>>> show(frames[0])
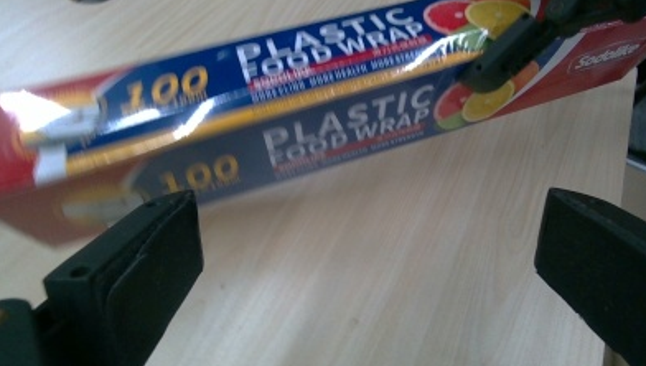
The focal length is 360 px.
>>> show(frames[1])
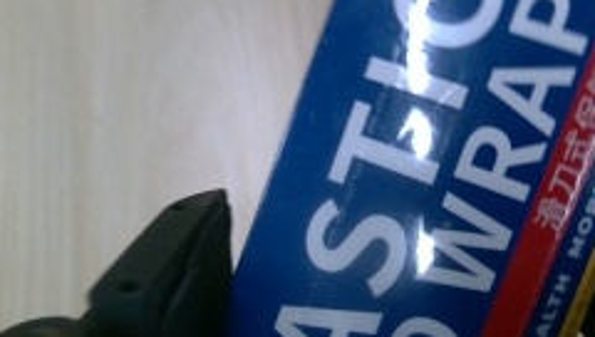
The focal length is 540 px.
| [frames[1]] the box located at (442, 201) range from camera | 6 cm |
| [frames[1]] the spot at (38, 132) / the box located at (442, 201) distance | 20 cm |
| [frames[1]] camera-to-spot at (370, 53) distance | 7 cm |
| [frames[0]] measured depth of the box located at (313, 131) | 17 cm |
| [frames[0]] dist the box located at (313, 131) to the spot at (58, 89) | 11 cm |
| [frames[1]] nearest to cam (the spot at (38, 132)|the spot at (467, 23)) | The spot at (467, 23) |
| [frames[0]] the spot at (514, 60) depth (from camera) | 16 cm |
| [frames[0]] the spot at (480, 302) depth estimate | 23 cm |
